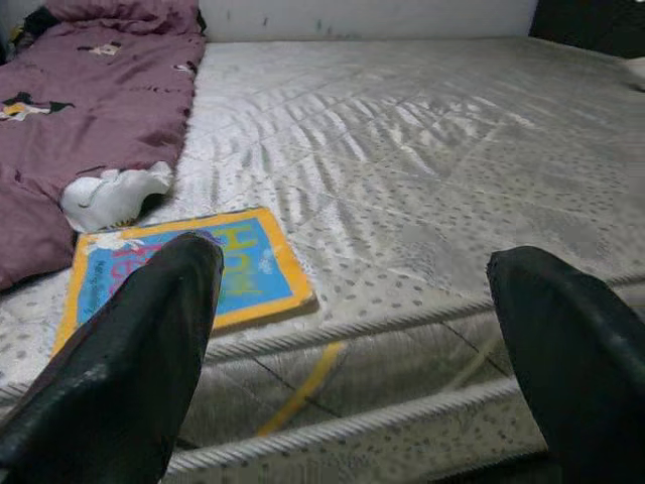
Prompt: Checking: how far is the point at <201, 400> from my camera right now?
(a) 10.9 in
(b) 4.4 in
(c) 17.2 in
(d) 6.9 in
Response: (a) 10.9 in

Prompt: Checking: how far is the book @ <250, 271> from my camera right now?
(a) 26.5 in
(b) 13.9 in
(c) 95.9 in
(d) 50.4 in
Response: (b) 13.9 in

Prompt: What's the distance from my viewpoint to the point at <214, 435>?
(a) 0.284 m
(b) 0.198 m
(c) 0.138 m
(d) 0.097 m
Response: (a) 0.284 m

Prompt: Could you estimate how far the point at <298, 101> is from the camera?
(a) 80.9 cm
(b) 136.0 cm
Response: (a) 80.9 cm

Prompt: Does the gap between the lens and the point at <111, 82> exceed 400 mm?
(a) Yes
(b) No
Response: (a) Yes

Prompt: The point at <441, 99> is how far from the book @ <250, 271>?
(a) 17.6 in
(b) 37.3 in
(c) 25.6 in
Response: (c) 25.6 in

